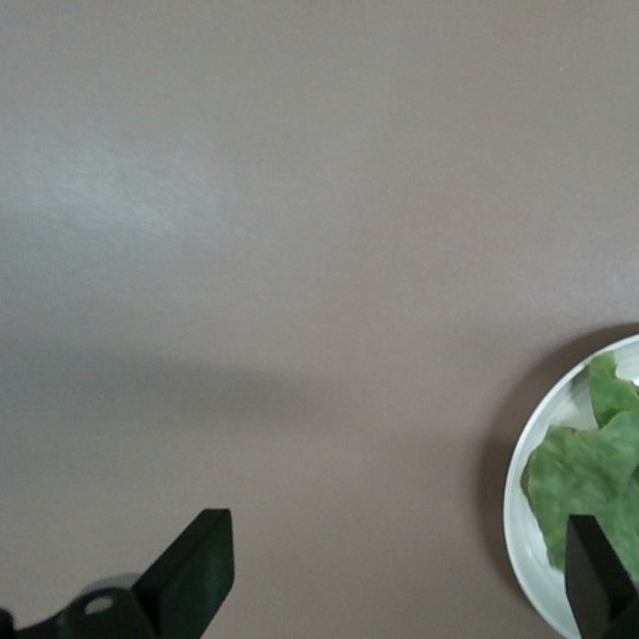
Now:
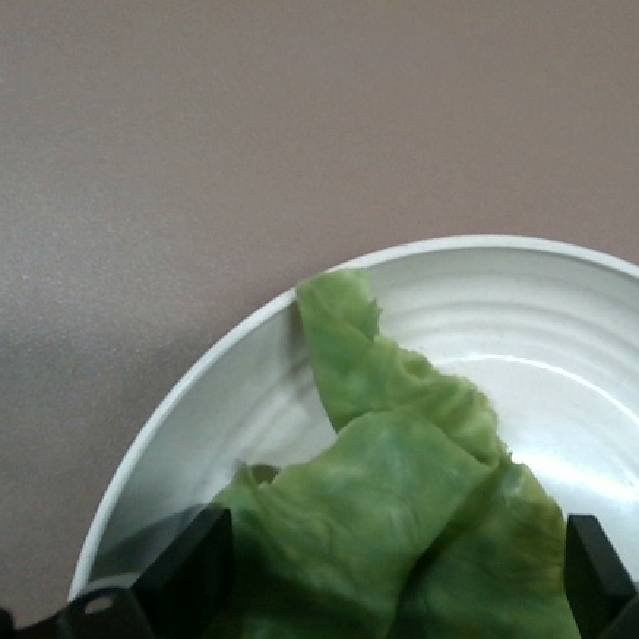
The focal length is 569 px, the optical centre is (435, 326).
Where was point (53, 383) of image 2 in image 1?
[460, 400]
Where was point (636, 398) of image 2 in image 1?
out of view
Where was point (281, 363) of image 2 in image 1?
[567, 387]
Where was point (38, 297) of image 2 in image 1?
[448, 361]
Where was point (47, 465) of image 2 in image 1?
[463, 435]
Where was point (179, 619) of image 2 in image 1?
on the gripper
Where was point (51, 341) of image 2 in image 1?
[457, 381]
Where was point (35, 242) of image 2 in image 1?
[443, 335]
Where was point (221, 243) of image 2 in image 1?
[526, 327]
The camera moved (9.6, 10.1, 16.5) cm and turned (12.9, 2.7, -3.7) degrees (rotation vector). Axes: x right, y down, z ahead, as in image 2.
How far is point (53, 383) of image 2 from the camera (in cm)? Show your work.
Match in image 1: (460, 400)
Lens distortion: small
Without the rotation = (460, 400) rotated by (-12.9, -2.7, 3.7) degrees = (424, 537)
Shift in x = 424 - 53 = 371 px
Pixels from centre = 424 - 435 = -11 px
Depth = (focal length × move right - pixels from centre × move ahead) / shift = (569 × 9.6 - (-11) × 16.5) / 371 = (5462.4 - (-181.5)) / 371 = 5643.9 / 371 = 15.2 cm
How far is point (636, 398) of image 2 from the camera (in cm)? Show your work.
Match in image 1: out of view, so can't triangulate
Estimated depth ≈ 16.2 cm
